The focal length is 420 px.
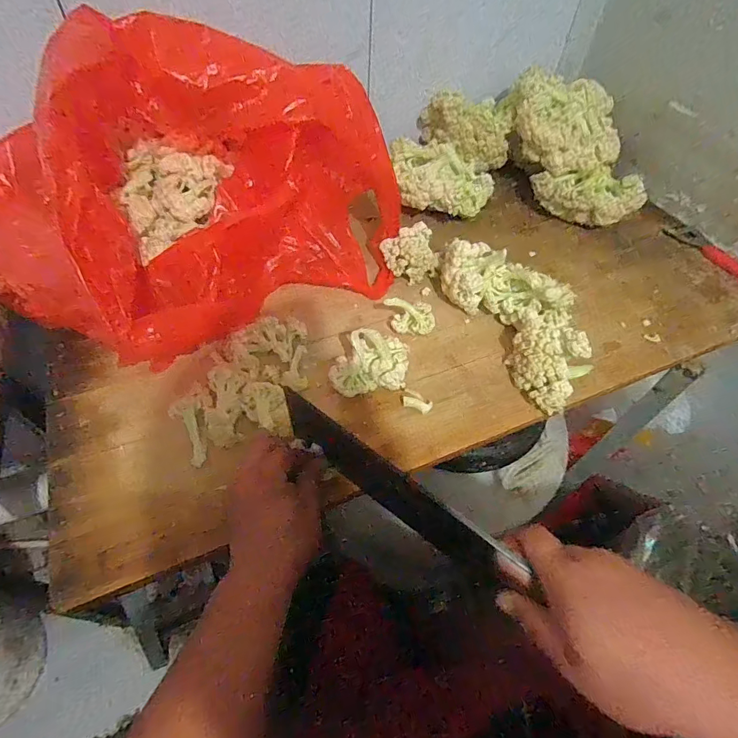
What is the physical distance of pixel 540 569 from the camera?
10.67 inches

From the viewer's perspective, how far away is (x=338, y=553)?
38.0 centimetres

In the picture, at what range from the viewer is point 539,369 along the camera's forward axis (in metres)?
0.481

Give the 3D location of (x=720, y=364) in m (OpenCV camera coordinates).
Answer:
(0.627, -0.008, 0.753)

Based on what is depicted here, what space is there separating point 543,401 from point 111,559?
44.6 centimetres

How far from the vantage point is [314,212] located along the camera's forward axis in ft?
1.753

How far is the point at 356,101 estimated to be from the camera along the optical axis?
50.5cm

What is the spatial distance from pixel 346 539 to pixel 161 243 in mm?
366

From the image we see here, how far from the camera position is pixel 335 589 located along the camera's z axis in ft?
1.190

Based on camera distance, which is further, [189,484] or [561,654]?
[189,484]

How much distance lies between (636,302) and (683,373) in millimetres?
115

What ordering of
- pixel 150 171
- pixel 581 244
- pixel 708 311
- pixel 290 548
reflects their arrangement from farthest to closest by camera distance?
pixel 581 244, pixel 708 311, pixel 150 171, pixel 290 548

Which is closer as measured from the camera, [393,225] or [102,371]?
[102,371]

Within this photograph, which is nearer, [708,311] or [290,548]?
[290,548]

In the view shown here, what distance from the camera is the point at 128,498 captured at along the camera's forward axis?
0.402 metres

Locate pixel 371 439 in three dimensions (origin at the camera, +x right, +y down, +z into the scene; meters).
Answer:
(0.003, 0.076, 0.454)

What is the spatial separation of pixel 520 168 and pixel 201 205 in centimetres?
56.8

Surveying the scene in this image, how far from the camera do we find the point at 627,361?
1.821ft

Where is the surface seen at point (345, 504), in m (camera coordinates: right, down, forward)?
(-0.023, 0.129, 0.404)

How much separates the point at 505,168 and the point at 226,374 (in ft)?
2.105

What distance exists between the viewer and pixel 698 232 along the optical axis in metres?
0.711

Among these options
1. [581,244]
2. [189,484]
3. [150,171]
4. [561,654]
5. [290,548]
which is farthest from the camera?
[581,244]

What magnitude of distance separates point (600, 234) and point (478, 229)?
0.199m
